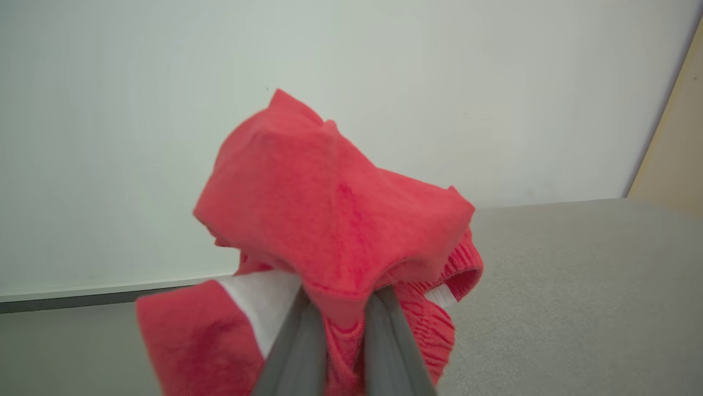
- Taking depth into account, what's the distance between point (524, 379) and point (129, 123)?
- Around 84.1 centimeters, point to point.
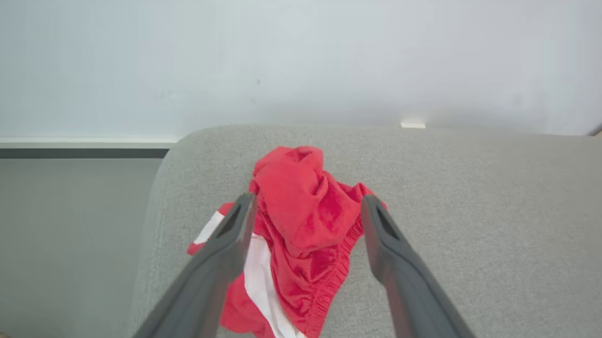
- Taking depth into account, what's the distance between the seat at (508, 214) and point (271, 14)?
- Around 46.0 centimeters, point to point.
